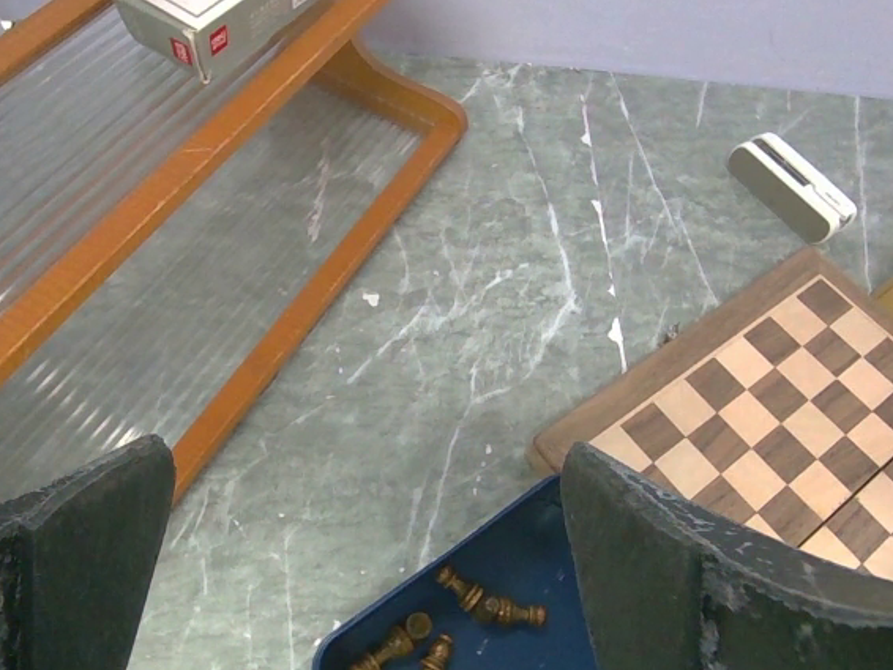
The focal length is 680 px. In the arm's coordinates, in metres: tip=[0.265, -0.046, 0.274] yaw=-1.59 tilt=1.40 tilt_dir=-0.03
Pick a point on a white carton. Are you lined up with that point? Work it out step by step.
White carton: at (205, 26)
Where the gripper would land if lowered vertically: (335, 634)
Offset right in the image ≈ -0.082 m
Offset up in the image ≈ 0.249 m
Image right, in the arm's axes = (cos(yaw), sin(yaw)) = (cos(-1.59), sin(-1.59)) = (-0.019, -1.000)
Image up, in the arm's axes = (-sin(yaw), cos(yaw)) = (1.000, -0.019)
Move = offset right × image right + offset up × image up = -0.082 × (-0.019, -1.000) + 0.249 × (1.000, -0.019) = (0.251, 0.077) m
New position = tip + move = (0.265, -0.046) + (0.251, 0.077) = (0.516, 0.031) m
Length of the move = √(0.251² + 0.077²) = 0.263 m
Lined up (within 0.02 m)? 0.263 ≥ 0.02, so no
